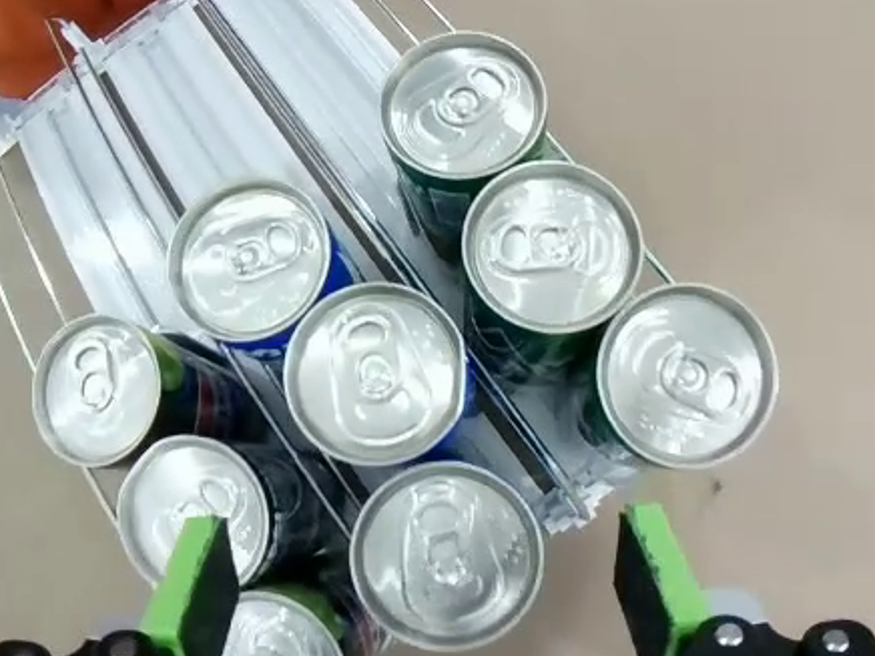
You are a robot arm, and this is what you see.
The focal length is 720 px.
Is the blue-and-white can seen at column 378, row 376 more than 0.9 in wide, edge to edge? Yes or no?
Yes
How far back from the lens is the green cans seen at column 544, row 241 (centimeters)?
Estimated at 20.2 cm.
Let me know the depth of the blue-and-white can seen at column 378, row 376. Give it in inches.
The blue-and-white can seen at column 378, row 376 sits about 7.8 in away.
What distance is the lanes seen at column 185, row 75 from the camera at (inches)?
I'd say 15.2 in.
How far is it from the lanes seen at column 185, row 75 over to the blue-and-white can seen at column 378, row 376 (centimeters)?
My estimate is 27.0 cm.
